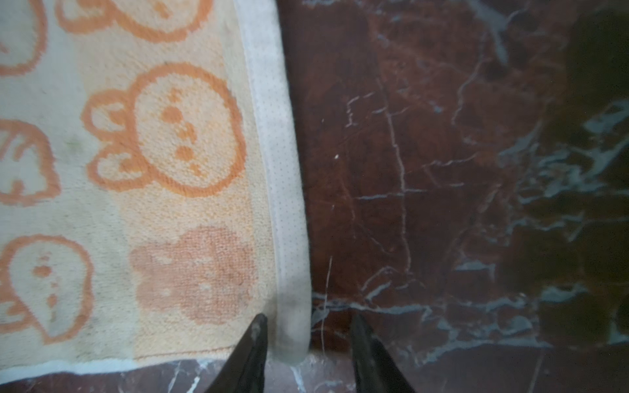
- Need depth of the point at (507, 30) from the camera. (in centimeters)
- Roughly 8.9 centimeters from the viewpoint.
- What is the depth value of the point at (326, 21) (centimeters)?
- About 9.3 centimeters.
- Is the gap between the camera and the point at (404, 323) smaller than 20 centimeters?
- Yep
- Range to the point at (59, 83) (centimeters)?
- Depth: 10.0 centimeters.
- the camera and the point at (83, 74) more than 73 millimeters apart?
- Yep
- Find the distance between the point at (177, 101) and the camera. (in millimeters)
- Depth: 95 millimeters.
